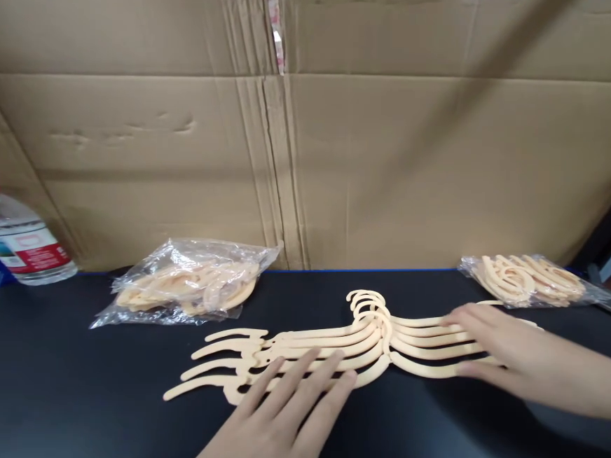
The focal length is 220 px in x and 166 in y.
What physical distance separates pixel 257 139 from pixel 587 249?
28.55 inches

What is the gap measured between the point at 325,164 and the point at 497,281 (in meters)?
0.399

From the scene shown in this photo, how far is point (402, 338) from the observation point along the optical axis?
255 mm

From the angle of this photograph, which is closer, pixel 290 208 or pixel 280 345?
pixel 280 345

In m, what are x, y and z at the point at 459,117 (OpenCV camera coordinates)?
(0.229, -0.222, 0.295)

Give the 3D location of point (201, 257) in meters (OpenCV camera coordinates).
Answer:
(-0.190, 0.073, 0.477)

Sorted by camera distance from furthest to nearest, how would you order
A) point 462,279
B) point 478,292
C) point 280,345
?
point 462,279, point 478,292, point 280,345

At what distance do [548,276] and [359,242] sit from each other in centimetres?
34.1

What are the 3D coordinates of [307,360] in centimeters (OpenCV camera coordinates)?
(0.4, 17.3, 22.3)

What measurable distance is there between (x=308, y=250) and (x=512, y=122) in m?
0.444

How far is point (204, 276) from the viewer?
419mm

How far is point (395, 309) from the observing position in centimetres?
40.6

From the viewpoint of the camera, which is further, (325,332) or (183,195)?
(183,195)

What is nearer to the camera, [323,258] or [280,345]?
[280,345]

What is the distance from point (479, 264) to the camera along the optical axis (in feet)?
1.317

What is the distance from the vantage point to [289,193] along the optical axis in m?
0.405

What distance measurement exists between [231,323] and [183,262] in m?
0.153

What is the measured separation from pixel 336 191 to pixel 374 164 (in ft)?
0.286

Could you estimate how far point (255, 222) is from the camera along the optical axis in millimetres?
453

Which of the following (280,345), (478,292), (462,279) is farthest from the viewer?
(462,279)

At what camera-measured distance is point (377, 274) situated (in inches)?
18.66

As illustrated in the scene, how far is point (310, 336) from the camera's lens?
288mm

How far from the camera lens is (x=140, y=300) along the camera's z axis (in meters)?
0.358
